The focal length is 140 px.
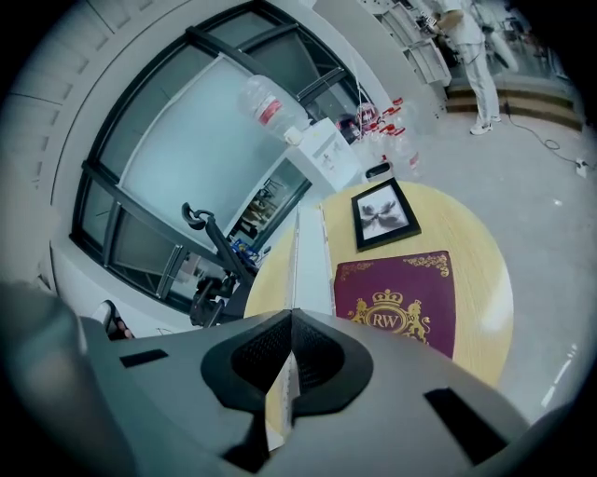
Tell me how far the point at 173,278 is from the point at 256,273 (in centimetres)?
111.4

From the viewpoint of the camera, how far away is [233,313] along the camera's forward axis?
1007 mm

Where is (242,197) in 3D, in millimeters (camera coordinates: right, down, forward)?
(-524, -436, 1308)

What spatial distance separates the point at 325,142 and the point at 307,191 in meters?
0.70

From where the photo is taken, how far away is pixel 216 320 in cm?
61.1

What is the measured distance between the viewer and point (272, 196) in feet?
5.25

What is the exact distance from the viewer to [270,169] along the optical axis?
129.1 cm

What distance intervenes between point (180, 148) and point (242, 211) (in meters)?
0.85

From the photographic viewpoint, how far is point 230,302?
3.749ft

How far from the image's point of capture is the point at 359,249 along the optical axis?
0.25m

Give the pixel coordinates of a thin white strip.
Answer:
(309, 252)

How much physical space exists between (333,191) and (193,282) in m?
1.97

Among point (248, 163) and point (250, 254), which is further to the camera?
point (250, 254)

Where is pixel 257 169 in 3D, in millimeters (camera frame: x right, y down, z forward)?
(-364, -702, 1260)

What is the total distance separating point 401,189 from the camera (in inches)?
9.84

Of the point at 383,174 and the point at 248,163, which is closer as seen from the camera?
the point at 383,174

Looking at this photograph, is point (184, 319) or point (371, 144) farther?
point (184, 319)

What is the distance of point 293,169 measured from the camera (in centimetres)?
161.5
